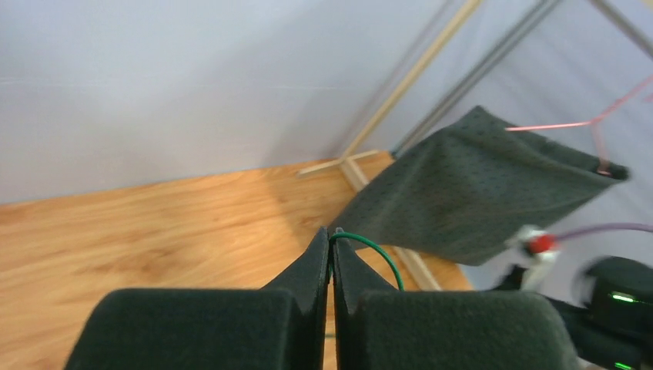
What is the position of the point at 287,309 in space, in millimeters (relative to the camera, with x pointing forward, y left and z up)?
(34, 5, -13)

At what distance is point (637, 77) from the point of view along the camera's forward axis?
58.8 centimetres

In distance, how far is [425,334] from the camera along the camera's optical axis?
31mm

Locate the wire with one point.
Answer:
[380,251]

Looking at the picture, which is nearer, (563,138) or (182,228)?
(182,228)

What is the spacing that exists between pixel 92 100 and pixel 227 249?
31.1 cm

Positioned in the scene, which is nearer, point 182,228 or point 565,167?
point 565,167

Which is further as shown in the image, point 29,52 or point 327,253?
point 29,52

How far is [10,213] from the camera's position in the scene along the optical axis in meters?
0.47

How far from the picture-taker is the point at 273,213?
0.69 m

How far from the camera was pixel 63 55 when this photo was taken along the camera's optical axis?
34.5 centimetres

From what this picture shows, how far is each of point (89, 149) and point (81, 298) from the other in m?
0.21

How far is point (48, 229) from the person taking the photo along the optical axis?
0.49 metres

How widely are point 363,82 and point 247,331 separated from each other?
0.65 m

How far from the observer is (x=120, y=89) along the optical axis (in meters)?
0.41

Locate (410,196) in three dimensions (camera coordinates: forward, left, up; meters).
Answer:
(0.588, -0.138, -0.015)

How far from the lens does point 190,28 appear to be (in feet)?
1.27

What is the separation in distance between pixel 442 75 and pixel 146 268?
70.6 centimetres
